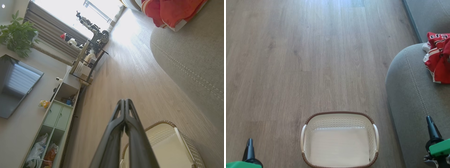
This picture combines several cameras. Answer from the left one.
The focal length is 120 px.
* **camera proximity the potted plant at (16, 39) vs the point at (75, 118):** the point at (75, 118)
* **camera proximity the point at (90, 18) vs the dark television at (5, 86):** the dark television at (5, 86)
* **camera proximity the point at (64, 127) vs the point at (97, 53):** the point at (64, 127)
* **the point at (88, 97) depth value:** 7.3 feet
